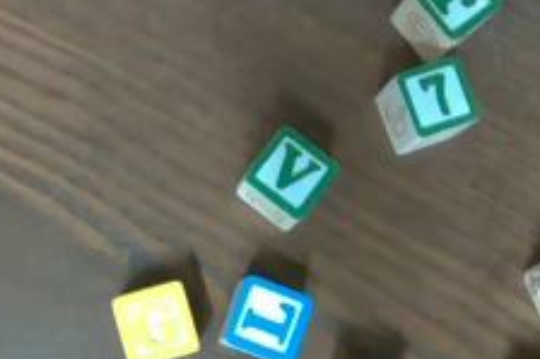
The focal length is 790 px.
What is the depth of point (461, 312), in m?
0.36
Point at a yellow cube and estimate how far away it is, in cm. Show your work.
Location: (153, 312)
Opposite edges: (121, 334), (191, 315)
Apparent span = √((191 - 121)² + (334 - 315)²) = 73 px
True span ≈ 3.0 cm
Depth = focal length · true span / apparent span = 790 · 3.0 / 73 = 32.5 cm
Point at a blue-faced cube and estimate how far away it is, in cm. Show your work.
Location: (271, 309)
Opposite edges: (233, 308), (306, 334)
Apparent span = √((306 - 233)² + (334 - 308)²) = 77 px
True span ≈ 3.2 cm
Depth = focal length · true span / apparent span = 790 · 3.2 / 77 = 32.8 cm
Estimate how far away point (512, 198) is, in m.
0.36
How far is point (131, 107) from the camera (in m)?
0.36
